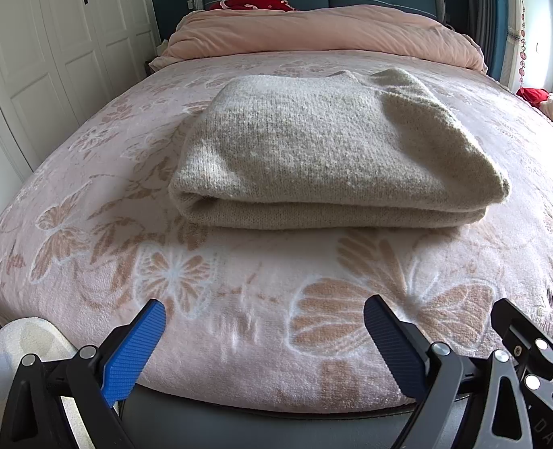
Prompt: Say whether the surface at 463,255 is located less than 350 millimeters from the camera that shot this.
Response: yes

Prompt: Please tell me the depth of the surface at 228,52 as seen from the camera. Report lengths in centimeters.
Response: Roughly 78.1 centimeters.

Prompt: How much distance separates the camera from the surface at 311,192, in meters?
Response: Looks like 0.147 meters.

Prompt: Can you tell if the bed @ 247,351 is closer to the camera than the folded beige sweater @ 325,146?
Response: yes

